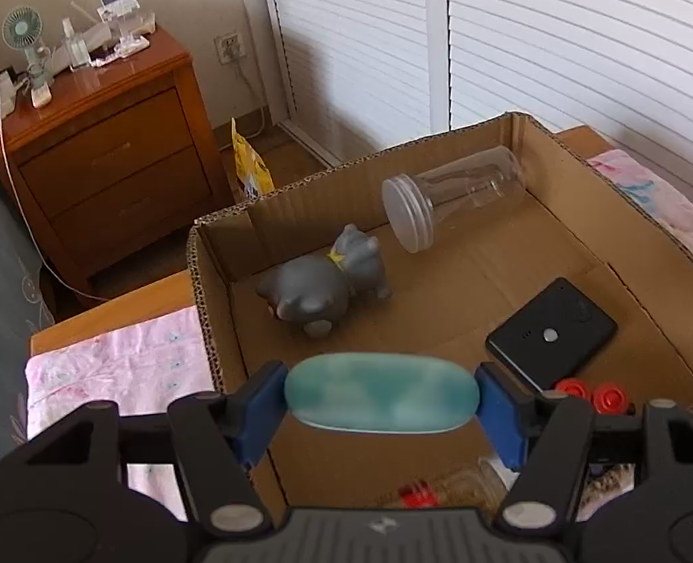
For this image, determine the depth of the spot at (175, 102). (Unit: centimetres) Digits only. 94.9
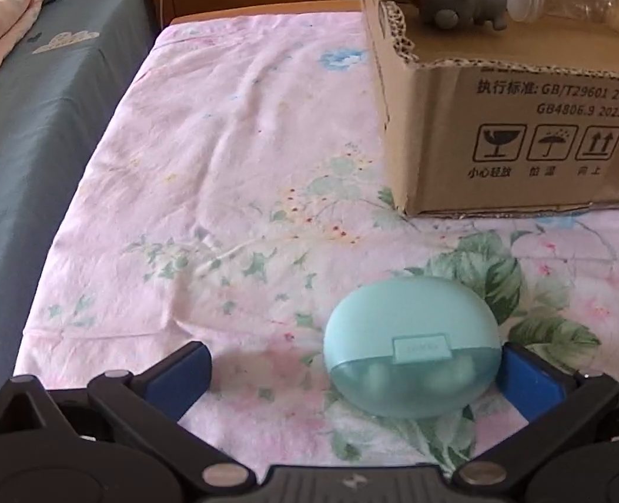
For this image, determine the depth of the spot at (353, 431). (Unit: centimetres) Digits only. 13.6
